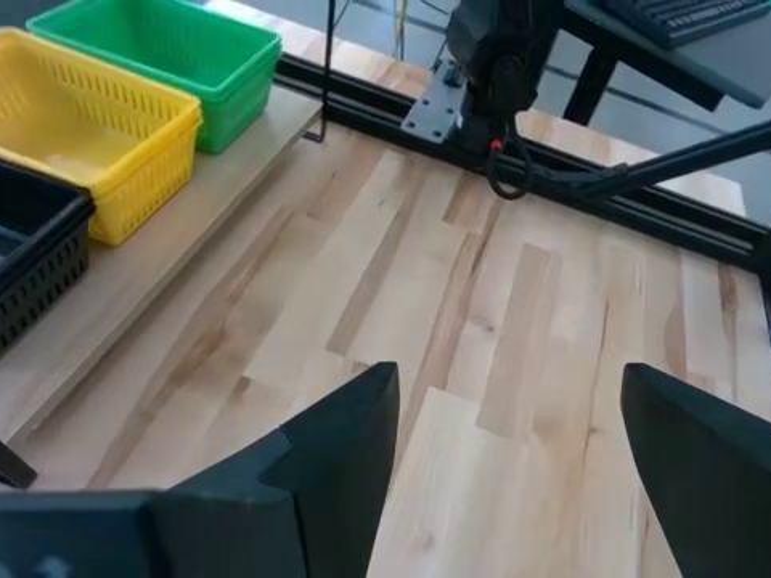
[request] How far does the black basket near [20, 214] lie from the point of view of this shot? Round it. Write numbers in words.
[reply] Thirteen inches
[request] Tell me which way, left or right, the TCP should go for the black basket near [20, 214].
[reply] Left
